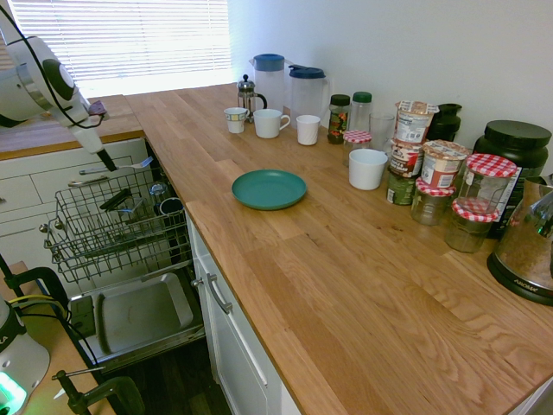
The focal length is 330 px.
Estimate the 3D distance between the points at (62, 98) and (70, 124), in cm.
8.3
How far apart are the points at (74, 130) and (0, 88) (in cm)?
15.4
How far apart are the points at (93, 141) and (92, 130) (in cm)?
2.7
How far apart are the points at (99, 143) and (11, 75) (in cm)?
21.0
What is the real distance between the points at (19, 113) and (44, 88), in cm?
7.8
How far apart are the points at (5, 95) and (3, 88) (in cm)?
1.3
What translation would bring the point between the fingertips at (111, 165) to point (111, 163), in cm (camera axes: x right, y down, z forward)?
0.7, -0.3, -1.4
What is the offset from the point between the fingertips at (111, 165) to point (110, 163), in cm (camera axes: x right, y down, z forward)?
0.3, -0.3, -1.7
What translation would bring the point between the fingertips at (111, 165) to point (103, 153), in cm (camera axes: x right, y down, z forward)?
0.0, -2.7, -4.7
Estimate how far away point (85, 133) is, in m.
0.792
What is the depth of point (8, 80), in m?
0.659
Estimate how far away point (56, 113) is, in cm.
77.6
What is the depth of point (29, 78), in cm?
66.4
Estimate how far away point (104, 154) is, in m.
0.914
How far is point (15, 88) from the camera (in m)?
0.661
